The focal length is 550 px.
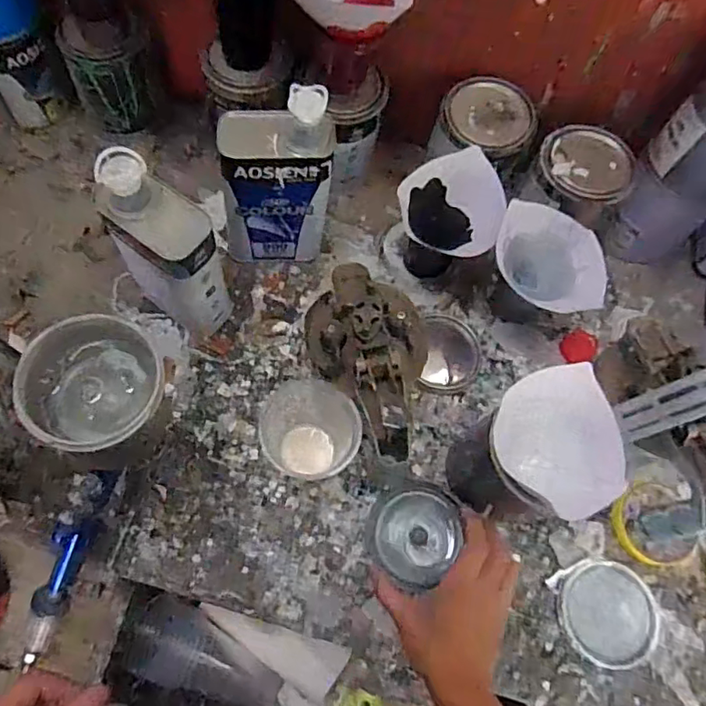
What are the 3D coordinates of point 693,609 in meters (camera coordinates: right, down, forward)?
(0.339, 0.259, 0.598)

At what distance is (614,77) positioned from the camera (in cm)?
63.9

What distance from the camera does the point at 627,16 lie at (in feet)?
1.919

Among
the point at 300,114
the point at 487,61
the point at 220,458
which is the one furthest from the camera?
the point at 487,61

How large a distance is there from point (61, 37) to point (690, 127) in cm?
68.9

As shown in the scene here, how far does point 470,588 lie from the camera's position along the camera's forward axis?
0.489 m

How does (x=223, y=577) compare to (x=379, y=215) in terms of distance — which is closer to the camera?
(x=223, y=577)

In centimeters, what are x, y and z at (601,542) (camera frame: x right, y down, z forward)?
(25.2, 19.5, 60.1)

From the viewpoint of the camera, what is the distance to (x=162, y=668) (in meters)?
0.608

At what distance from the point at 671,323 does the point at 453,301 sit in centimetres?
27.0

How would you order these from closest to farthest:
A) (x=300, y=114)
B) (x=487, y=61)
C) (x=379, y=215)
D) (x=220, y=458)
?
(x=300, y=114) → (x=220, y=458) → (x=487, y=61) → (x=379, y=215)

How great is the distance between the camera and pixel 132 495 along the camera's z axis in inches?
21.83

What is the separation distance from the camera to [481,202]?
624 millimetres

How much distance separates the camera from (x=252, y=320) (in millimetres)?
652

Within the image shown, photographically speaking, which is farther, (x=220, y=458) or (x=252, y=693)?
(x=252, y=693)

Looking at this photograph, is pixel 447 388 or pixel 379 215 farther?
pixel 379 215

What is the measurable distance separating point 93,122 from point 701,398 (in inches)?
29.28

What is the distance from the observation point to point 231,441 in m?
0.590

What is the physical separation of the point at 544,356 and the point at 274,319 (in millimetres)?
321

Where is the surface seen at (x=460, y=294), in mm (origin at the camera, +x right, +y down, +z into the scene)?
(129, -71, 696)

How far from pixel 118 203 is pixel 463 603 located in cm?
46.8

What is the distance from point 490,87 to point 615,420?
1.272ft

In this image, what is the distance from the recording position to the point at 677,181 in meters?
0.626
